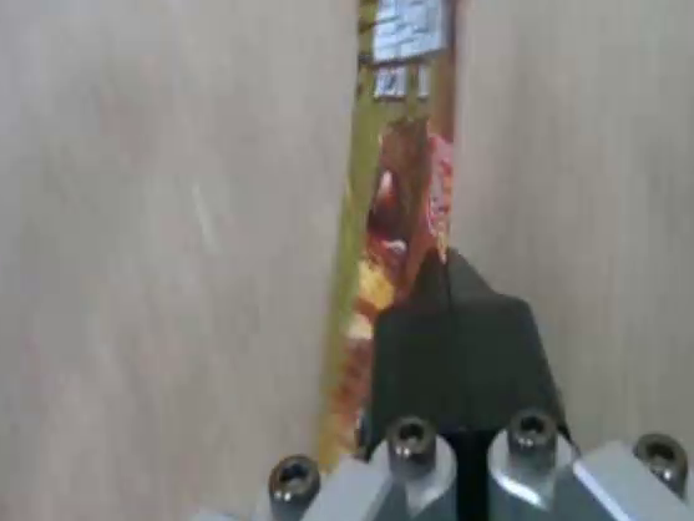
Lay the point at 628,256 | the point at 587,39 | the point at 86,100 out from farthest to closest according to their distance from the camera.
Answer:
the point at 86,100, the point at 587,39, the point at 628,256

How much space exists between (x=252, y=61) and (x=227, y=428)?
19.3cm

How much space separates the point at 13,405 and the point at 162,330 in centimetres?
8.6

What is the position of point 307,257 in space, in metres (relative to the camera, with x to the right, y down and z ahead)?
(-0.021, -0.002, 0.329)

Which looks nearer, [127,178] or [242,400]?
[242,400]

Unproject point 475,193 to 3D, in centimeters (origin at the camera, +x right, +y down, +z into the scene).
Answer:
(6.7, -2.6, 31.4)

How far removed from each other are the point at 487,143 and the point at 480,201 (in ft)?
0.10

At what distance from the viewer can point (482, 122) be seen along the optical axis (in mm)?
333

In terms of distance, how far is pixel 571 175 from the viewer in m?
0.30

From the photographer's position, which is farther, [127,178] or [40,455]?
[127,178]

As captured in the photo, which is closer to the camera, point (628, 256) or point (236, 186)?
point (628, 256)

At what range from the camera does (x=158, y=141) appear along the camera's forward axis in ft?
1.32

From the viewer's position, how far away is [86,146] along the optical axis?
41.9 centimetres

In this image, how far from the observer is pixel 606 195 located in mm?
292

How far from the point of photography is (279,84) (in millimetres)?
393

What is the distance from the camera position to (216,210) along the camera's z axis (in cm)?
36.2

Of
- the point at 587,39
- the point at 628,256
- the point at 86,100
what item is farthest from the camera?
the point at 86,100

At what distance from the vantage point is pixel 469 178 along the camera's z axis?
0.32 meters

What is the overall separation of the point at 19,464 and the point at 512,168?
0.905 ft

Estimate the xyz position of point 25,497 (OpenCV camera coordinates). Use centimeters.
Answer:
(-15.7, 8.7, 31.7)

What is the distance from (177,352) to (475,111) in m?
0.19

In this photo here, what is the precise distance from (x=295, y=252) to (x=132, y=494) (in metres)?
0.12

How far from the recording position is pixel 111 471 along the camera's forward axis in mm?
310
